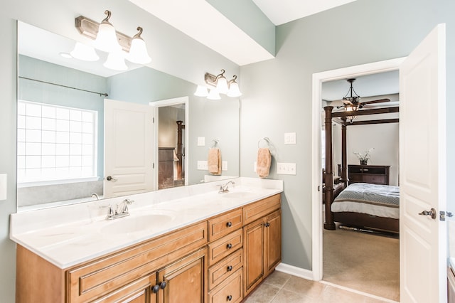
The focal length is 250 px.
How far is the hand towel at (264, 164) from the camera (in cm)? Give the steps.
Edges: (265, 147), (262, 178)
True size ≈ 33.2 cm
Apparent size = √((265 - 262)² + (178 - 147)²) = 31 px
Depth = focal length × true size / apparent size = 250 × 33.2 / 31 = 267.7 cm
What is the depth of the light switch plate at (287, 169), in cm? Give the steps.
Edges: (276, 168), (296, 169)
True size ≈ 21.0 cm
Apparent size = √((296 - 276)² + (169 - 168)²) = 20 px
Depth = focal length × true size / apparent size = 250 × 21.0 / 20 = 262.5 cm
